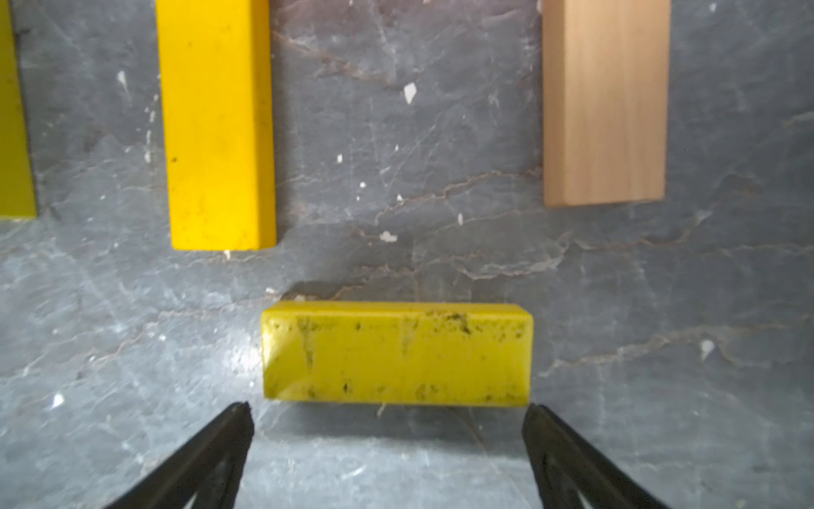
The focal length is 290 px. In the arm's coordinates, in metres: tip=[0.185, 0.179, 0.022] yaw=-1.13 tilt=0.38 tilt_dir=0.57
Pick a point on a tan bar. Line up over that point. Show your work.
Tan bar: pixel (602, 102)
Spot straight below the gripper: (396, 390)
Error right in the picture ≈ 0.061 m
Error up in the picture ≈ 0.095 m
Picture right, in the arm's axes = (cos(yaw), sin(yaw)) = (cos(-1.13), sin(-1.13)) = (0.427, -0.904)
Picture up, in the arm's axes = (-sin(yaw), cos(yaw)) = (0.904, 0.427)
Move = error right * picture right + error up * picture up = 0.061 * (0.427, -0.904) + 0.095 * (0.904, 0.427) = (0.112, -0.015) m
Target = tip + move = (0.185, 0.179) + (0.112, -0.015) = (0.297, 0.164) m
Length of the move = sqrt(0.112^2 + (-0.015)^2) = 0.113 m
Lined up before moving (within 0.02 m)? 0.113 >= 0.02, so no
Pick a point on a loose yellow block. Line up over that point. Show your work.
Loose yellow block: pixel (396, 353)
Spot straight below the gripper: (396, 390)
Error right in the picture ≈ 0.000 m
Error up in the picture ≈ 0.022 m
Picture right, in the arm's axes = (cos(yaw), sin(yaw)) = (cos(-1.13), sin(-1.13)) = (0.427, -0.904)
Picture up, in the arm's axes = (-sin(yaw), cos(yaw)) = (0.904, 0.427)
Move = error right * picture right + error up * picture up = 0.000 * (0.427, -0.904) + 0.022 * (0.904, 0.427) = (0.020, 0.009) m
Target = tip + move = (0.185, 0.179) + (0.020, 0.009) = (0.205, 0.188) m
Length of the move = sqrt(0.020^2 + 0.009^2) = 0.022 m
Lined up before moving (within 0.02 m)? 0.022 >= 0.02, so no
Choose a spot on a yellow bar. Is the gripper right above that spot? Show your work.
Yellow bar: pixel (218, 123)
Spot straight below the gripper: (396, 390)
Error right in the picture ≈ -0.056 m
Error up in the picture ≈ 0.090 m
Picture right, in the arm's axes = (cos(yaw), sin(yaw)) = (cos(-1.13), sin(-1.13)) = (0.427, -0.904)
Picture up, in the arm's axes = (-sin(yaw), cos(yaw)) = (0.904, 0.427)
Move = error right * picture right + error up * picture up = -0.056 * (0.427, -0.904) + 0.090 * (0.904, 0.427) = (0.057, 0.089) m
Target = tip + move = (0.185, 0.179) + (0.057, 0.089) = (0.242, 0.268) m
Length of the move = sqrt(0.057^2 + 0.089^2) = 0.106 m
Lined up (within 0.02 m)? 0.106 >= 0.02, so no
